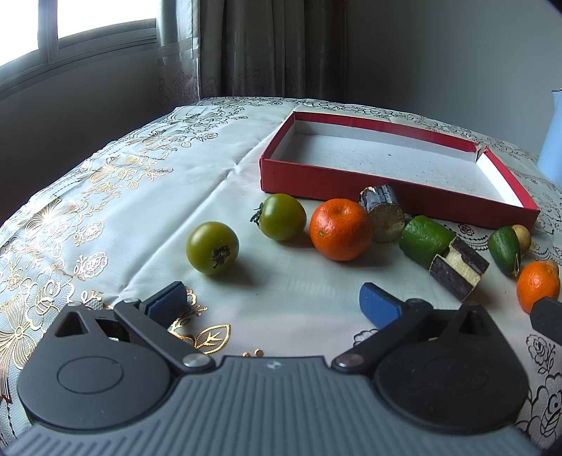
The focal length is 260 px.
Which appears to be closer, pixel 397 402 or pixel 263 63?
pixel 397 402

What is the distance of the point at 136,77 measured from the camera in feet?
2.16

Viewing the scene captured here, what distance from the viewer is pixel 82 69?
0.52m

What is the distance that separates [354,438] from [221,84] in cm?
85.4

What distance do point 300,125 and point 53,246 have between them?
359 millimetres

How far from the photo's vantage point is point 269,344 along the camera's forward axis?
0.420ft

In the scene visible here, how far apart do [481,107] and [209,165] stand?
1.18 metres

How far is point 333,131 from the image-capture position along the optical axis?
0.37 m

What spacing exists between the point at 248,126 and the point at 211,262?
0.33m

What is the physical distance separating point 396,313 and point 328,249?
0.08 metres

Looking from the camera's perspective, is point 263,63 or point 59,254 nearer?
point 59,254

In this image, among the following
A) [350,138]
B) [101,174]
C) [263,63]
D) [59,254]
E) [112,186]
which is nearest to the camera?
[59,254]

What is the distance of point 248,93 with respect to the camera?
2.533 feet

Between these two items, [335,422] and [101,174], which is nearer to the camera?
[335,422]

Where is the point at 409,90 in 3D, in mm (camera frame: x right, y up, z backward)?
(637, 622, -1003)

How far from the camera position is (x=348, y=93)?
1.22 m

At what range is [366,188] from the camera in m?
0.20

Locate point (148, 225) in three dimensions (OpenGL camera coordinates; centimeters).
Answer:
(-11.0, -0.3, -21.1)

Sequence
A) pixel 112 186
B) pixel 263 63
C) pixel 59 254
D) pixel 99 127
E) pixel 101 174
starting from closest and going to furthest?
pixel 59 254 < pixel 112 186 < pixel 101 174 < pixel 99 127 < pixel 263 63

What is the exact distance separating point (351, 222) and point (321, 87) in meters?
1.17

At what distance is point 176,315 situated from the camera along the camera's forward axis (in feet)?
0.41

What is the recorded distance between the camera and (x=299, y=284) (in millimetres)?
163

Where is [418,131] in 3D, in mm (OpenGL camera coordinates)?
(221, 138, -339)
